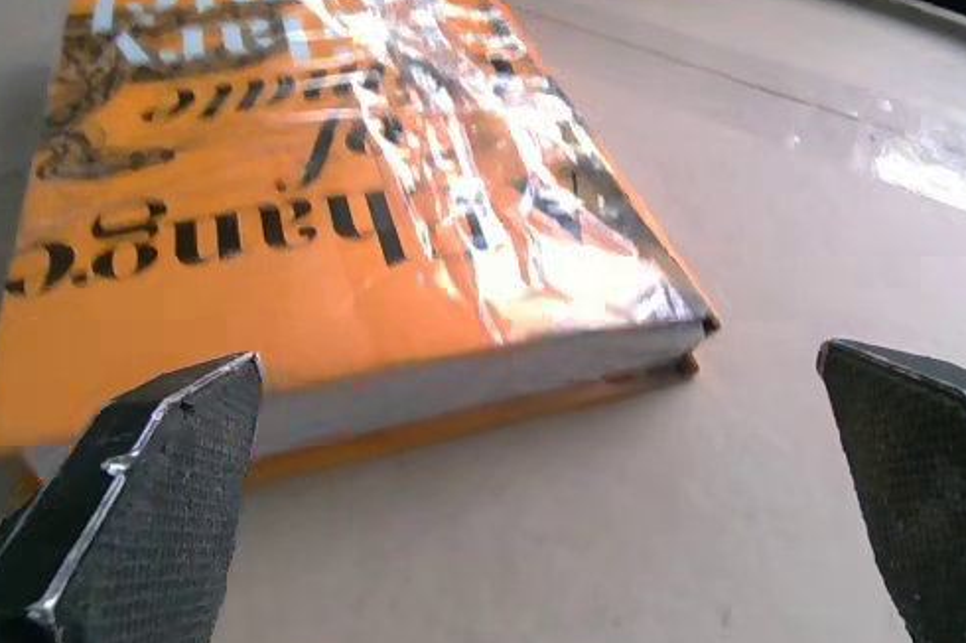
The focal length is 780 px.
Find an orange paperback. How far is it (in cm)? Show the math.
Location: (324, 168)
Edge pixels: (18, 237), (624, 183)
Size in pixels = sqrt((624 - 18)^2 + (237 - 183)^2) = 608 px
Physical size ≈ 13.4 cm
Distance from the camera = focal length * physical size / size in pixels = 780 * 13.4 / 608 = 17.2 cm
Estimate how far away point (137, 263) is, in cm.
15.5
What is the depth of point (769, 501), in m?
0.15
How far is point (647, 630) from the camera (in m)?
0.13
